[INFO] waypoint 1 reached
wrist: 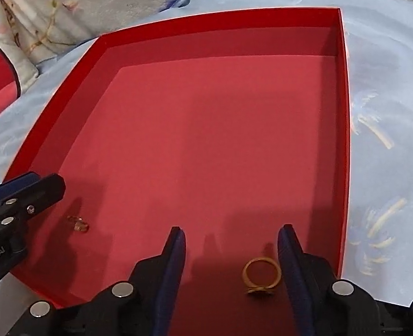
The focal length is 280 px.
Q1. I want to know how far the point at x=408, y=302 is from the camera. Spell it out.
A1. Eleven centimetres.

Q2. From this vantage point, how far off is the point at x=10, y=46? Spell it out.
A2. Forty centimetres.

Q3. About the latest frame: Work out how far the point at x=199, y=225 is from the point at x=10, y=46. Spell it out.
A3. Forty-nine centimetres.

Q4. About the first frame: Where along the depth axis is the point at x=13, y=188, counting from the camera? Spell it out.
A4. Sixteen centimetres.

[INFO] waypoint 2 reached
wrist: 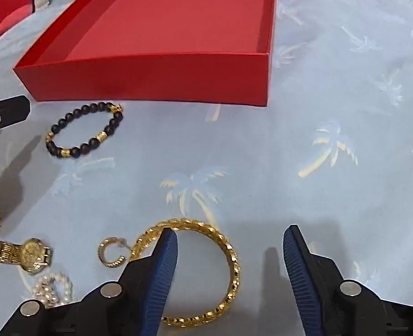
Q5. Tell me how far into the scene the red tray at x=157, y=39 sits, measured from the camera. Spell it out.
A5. Twenty-eight centimetres.

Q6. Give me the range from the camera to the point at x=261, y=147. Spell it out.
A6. Nineteen centimetres.

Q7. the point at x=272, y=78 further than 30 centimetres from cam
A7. No.

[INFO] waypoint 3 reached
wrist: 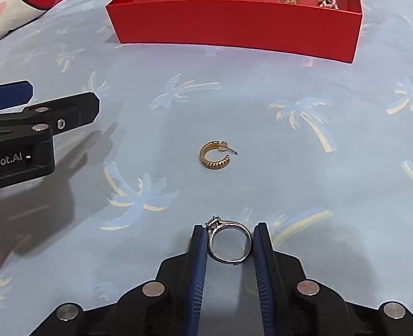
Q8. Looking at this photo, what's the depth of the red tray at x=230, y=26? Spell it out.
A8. Twenty-two centimetres.

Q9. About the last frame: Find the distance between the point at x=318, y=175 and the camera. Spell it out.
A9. Fourteen centimetres.

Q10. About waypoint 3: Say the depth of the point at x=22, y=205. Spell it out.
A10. Sixteen centimetres.

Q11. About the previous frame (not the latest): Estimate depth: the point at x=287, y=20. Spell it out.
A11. Twenty-nine centimetres.

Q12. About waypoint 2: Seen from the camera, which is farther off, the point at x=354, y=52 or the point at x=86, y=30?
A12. The point at x=86, y=30.

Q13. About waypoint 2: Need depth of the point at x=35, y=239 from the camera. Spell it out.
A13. Fifteen centimetres.

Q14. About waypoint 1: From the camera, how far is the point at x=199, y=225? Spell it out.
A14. Seventeen centimetres.

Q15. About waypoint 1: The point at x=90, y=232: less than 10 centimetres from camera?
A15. No.

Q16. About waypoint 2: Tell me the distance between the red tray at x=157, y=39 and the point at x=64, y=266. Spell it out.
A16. Twenty-four centimetres.

